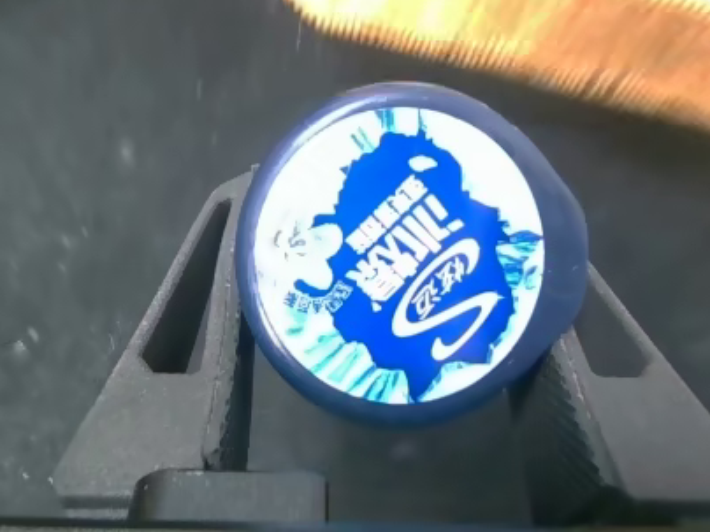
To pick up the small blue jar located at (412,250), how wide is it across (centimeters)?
4.8 cm.
